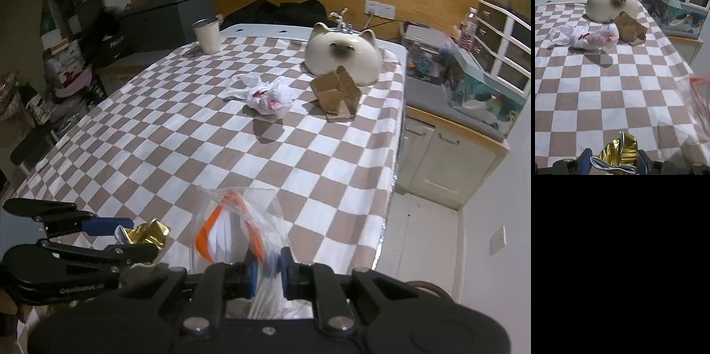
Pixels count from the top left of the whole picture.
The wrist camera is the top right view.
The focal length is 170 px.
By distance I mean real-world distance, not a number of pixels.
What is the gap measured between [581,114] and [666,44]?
0.311 metres

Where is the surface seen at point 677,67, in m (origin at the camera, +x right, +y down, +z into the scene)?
(0.128, -0.050, 0.388)

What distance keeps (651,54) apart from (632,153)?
0.315 metres

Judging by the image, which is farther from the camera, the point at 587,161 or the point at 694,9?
the point at 694,9

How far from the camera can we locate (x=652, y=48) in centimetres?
44.6

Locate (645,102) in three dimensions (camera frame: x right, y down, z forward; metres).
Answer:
(0.040, 0.027, 0.300)

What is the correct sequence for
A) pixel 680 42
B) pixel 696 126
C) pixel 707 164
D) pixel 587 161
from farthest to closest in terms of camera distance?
pixel 680 42
pixel 696 126
pixel 707 164
pixel 587 161

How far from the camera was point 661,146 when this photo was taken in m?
0.240

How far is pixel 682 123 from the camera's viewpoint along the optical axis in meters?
0.276

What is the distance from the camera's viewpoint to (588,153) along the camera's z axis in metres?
0.122

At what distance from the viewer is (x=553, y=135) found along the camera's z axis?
0.758 ft

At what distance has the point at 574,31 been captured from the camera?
0.412 m

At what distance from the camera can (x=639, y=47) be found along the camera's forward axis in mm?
439

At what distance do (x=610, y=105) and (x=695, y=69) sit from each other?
1.164 metres

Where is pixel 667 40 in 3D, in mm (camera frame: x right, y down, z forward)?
(126, -137, 467)

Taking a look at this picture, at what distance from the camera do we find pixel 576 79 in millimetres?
324

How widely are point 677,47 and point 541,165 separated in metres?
1.172

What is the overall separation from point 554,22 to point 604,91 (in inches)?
14.19

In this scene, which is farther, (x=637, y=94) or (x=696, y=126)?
(x=637, y=94)

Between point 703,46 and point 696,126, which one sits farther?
point 703,46

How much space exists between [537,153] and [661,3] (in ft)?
3.815

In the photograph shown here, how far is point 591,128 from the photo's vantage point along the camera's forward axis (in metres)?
0.249

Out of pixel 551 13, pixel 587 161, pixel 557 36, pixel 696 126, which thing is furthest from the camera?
pixel 551 13
